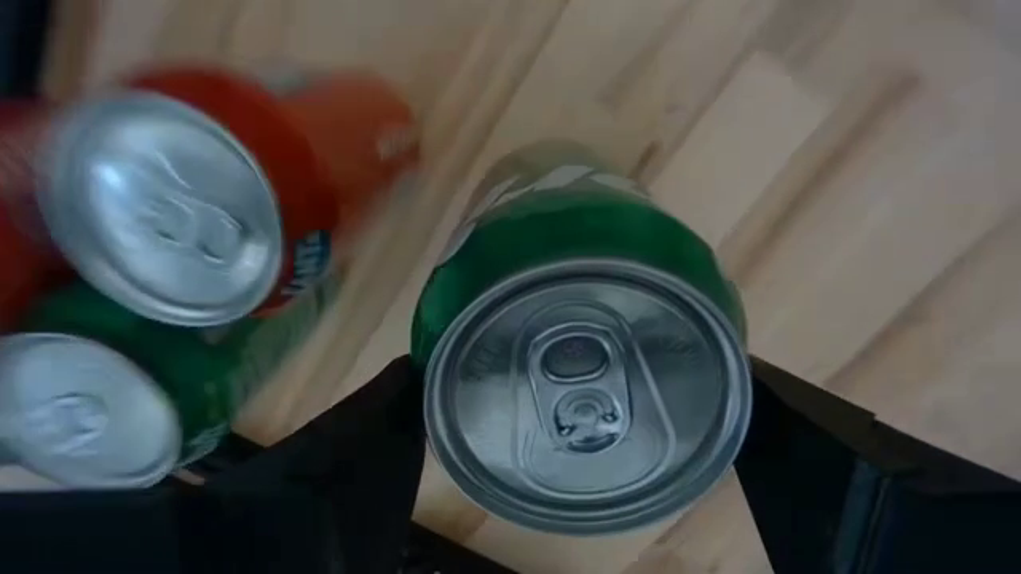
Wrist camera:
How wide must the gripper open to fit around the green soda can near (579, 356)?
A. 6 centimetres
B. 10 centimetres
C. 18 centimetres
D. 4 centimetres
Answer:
A
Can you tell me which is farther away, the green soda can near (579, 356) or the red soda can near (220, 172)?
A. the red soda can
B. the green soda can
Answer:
A
